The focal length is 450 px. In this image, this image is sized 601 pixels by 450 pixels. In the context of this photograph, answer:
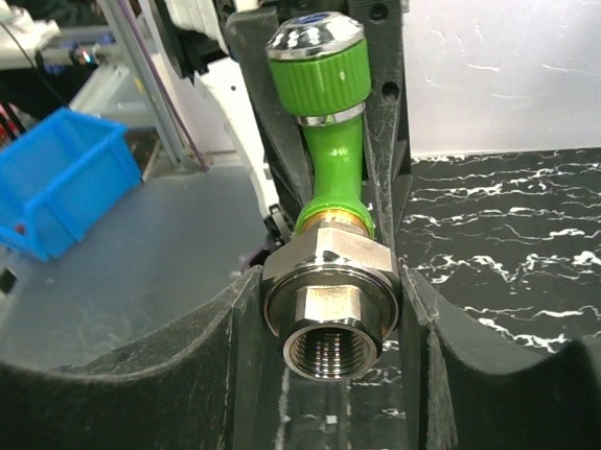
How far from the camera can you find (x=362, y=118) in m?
0.190

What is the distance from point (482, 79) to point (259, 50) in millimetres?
673

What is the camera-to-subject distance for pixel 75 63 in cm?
121.0

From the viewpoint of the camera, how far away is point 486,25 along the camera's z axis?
685 millimetres

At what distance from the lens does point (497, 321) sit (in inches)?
22.36

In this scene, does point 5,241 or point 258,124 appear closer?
point 258,124

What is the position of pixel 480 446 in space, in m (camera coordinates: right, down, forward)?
(0.024, 0.030, 0.059)

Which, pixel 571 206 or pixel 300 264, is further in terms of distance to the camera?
pixel 571 206

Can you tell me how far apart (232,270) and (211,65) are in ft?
0.977

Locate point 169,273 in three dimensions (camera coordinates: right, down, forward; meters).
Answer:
(-0.195, 0.073, 0.718)

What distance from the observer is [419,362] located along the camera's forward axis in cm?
9.9

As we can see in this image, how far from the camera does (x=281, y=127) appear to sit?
7.83 inches

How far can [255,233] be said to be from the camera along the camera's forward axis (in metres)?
0.746

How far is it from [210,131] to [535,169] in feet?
1.945

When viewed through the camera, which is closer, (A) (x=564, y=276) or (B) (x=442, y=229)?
(A) (x=564, y=276)

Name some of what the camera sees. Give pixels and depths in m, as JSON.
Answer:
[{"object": "fitting", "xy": [331, 303], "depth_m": 0.116}]

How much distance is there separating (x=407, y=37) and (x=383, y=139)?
60.0 cm

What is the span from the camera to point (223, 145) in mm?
886
